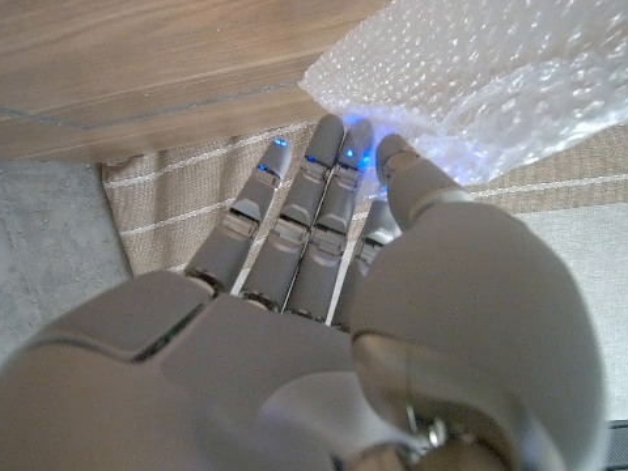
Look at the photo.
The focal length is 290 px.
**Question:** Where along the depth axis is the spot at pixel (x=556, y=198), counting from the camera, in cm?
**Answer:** Maybe 63.4 centimetres.

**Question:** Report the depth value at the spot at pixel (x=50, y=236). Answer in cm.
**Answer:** Depth: 60.3 centimetres.

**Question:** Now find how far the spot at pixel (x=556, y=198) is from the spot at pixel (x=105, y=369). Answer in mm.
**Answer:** Around 831 millimetres, point to point.

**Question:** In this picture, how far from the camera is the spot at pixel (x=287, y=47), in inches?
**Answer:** Close to 11.4 inches.

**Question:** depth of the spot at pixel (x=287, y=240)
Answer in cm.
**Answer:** About 11.2 centimetres.

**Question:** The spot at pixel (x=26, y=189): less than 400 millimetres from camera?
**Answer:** No

